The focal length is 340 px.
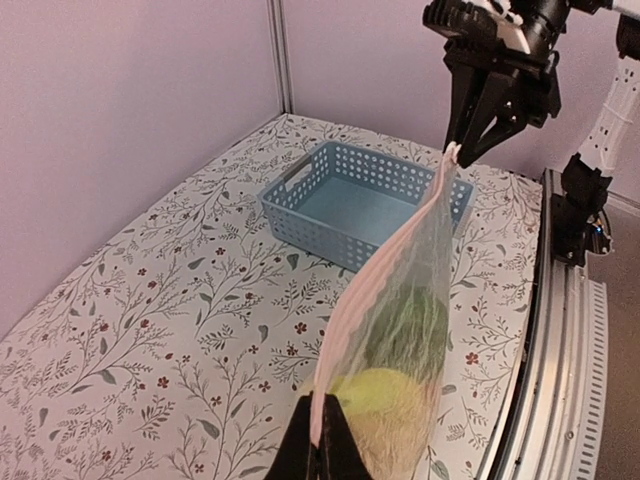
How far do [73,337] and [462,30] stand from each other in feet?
1.999

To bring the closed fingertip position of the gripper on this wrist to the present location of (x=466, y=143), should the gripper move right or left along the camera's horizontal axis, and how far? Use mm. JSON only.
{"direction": "right", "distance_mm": 116}

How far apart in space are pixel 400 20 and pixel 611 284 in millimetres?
684

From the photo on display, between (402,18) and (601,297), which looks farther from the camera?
(402,18)

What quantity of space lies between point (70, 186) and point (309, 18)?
68.0cm

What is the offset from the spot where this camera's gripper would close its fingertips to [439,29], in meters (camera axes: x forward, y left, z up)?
(0.090, -0.079, 0.185)

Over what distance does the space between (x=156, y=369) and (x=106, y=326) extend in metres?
0.127

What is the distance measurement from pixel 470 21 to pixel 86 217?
0.651 m

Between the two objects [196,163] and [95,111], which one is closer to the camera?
[95,111]

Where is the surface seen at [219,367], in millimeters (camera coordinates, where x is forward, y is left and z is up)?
(399, 123, -167)

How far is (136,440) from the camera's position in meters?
0.323

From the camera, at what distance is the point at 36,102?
1.258ft

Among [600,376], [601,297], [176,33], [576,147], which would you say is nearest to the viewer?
[600,376]

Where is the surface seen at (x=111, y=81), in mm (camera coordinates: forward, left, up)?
(491, 367, 275)

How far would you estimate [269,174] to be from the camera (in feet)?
2.298

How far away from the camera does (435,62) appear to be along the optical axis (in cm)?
67.0

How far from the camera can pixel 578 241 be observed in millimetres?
491

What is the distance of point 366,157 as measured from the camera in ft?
1.978

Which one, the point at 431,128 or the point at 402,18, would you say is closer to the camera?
the point at 402,18

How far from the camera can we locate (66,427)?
0.322 m

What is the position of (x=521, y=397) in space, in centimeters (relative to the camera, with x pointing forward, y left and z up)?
(33.5, -25.2, -19.9)

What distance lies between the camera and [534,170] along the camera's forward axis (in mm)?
710

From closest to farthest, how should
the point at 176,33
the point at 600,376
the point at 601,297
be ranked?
1. the point at 600,376
2. the point at 601,297
3. the point at 176,33

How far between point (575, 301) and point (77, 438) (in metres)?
0.741

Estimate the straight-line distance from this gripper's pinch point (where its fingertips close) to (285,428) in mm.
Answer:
298

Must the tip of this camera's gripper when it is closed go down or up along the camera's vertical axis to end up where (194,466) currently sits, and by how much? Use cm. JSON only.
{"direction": "down", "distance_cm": 20.7}

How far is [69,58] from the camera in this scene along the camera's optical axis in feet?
1.324
